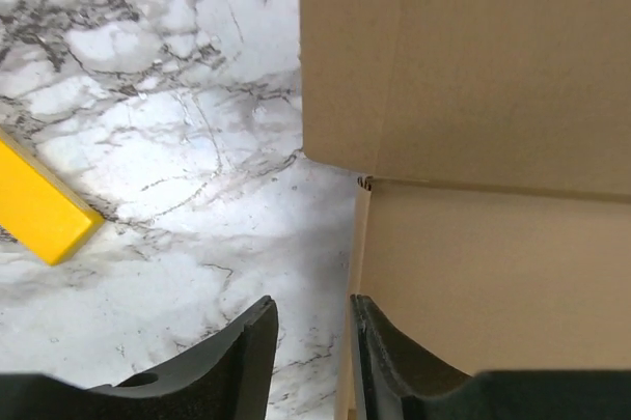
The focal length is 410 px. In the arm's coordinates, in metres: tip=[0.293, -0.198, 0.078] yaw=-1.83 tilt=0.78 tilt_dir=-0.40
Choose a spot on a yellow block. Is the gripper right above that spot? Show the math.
Yellow block: at (38, 213)
Where the gripper would land: (300, 276)
Gap right in the image ≈ -0.118 m
Gap up in the image ≈ 0.034 m
Image right, in the arm's axes = (cos(yaw), sin(yaw)) = (cos(-1.83), sin(-1.83)) = (-0.256, -0.967)
Image up, in the arm's axes = (-sin(yaw), cos(yaw)) = (0.967, -0.256)
Move = gap right × image right + gap up × image up = -0.118 × (-0.256, -0.967) + 0.034 × (0.967, -0.256) = (0.063, 0.105) m
Target = tip + move = (0.293, -0.198) + (0.063, 0.105) = (0.356, -0.093) m
Length of the move = √(0.063² + 0.105²) = 0.122 m
Lined up (within 0.02 m)? 0.122 ≥ 0.02, so no
